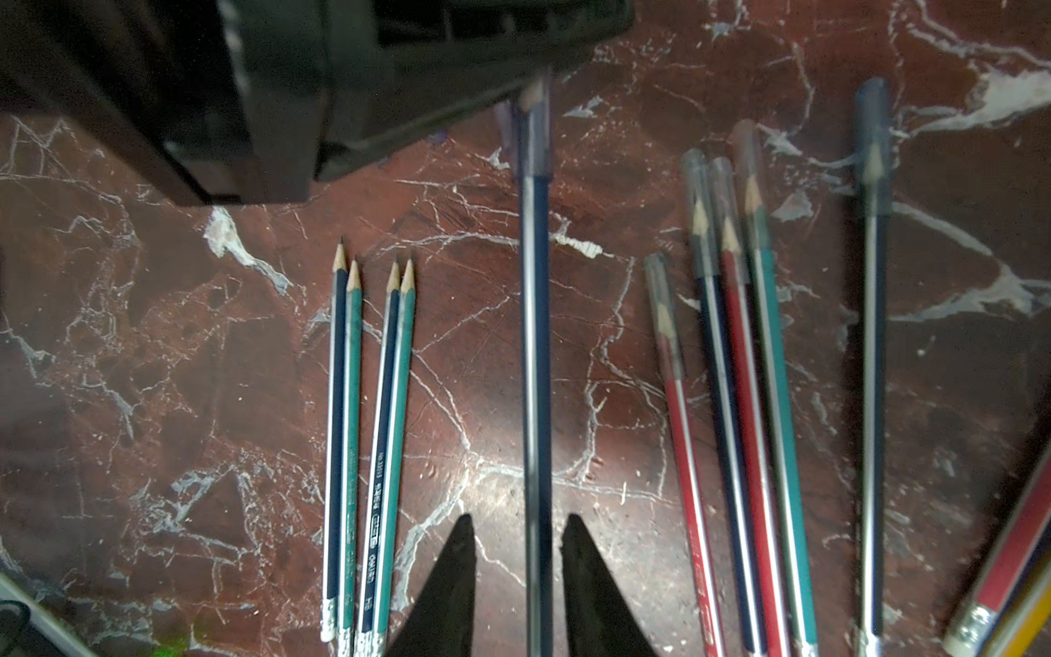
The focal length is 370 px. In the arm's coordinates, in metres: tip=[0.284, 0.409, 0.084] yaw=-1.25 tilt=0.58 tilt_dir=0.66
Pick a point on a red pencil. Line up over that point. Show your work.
Red pencil: pixel (669, 352)
Spot straight below the gripper: (523, 525)
Error right in the image: about 0.048 m
Error up in the image: about 0.045 m
Image right, in the arm's axes = (cos(yaw), sin(yaw)) = (cos(-1.25), sin(-1.25)) = (0.315, -0.949)
Image up, in the arm's axes = (-sin(yaw), cos(yaw)) = (0.949, 0.315)
Move = error right * image right + error up * image up = 0.048 * (0.315, -0.949) + 0.045 * (0.949, 0.315) = (0.058, -0.031) m
New position = tip + move = (0.284, 0.409) + (0.058, -0.031) = (0.342, 0.378) m
Distance to move = sqrt(0.058^2 + (-0.031)^2) = 0.066 m
Lined up to begin with (within 0.02 m)? 0.066 >= 0.02, so no
